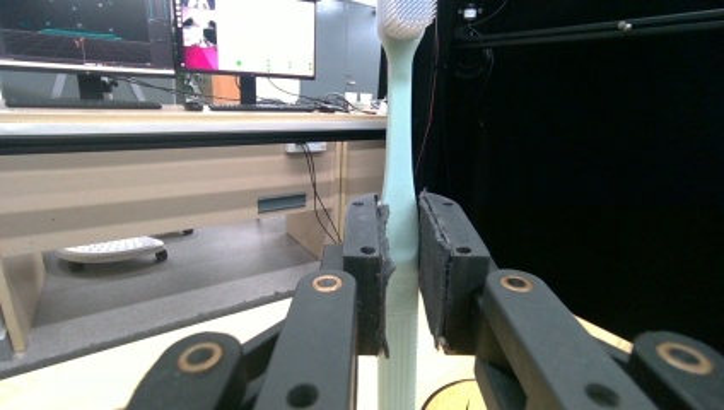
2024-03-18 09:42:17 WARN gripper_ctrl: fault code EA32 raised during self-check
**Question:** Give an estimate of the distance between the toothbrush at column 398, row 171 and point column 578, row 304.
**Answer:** 1.25 m.

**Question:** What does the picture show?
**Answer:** A black two-fingered gripper holds a pale green toothbrush upright, with a desk and two monitors in the background.

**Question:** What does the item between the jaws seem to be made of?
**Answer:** It seems to be made of plastic.

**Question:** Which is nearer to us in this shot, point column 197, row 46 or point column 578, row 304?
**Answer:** Point column 578, row 304.

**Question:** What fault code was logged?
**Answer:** Fault code EA32

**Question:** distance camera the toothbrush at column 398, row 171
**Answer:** 0.10 m.

